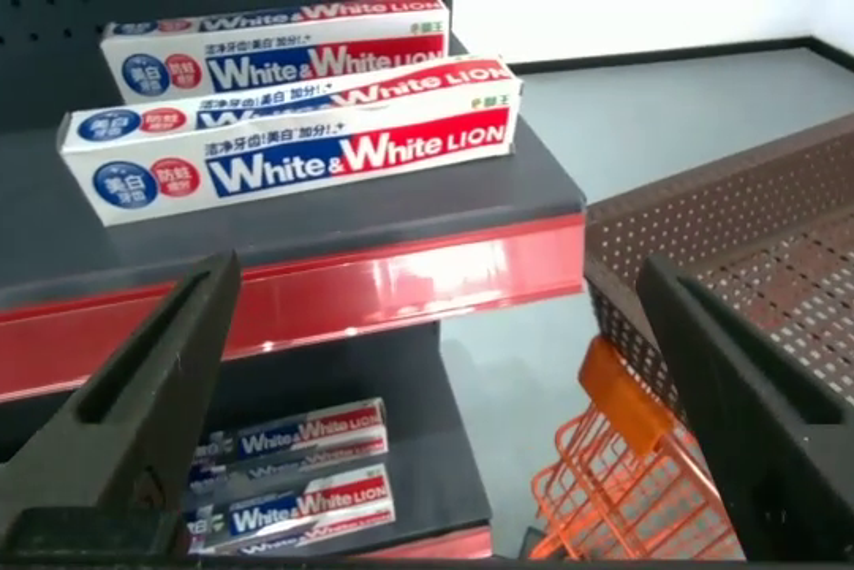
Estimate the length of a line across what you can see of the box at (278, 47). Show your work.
True size ≈ 21.2 cm
Opposite edges: (110, 65), (448, 30)
Apparent size = √((448 - 110)² + (65 - 30)²) = 340 px
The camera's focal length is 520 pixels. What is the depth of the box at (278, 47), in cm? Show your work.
Distance = focal length · true size / apparent size = 520 · 21.2 / 340 = 32.4 cm
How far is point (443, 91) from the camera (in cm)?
25.7
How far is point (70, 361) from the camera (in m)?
0.24
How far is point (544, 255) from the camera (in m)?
0.26
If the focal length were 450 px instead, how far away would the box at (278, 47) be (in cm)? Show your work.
Distance = focal length · true size / apparent size = 450 · 21.2 / 340 = 28.1 cm
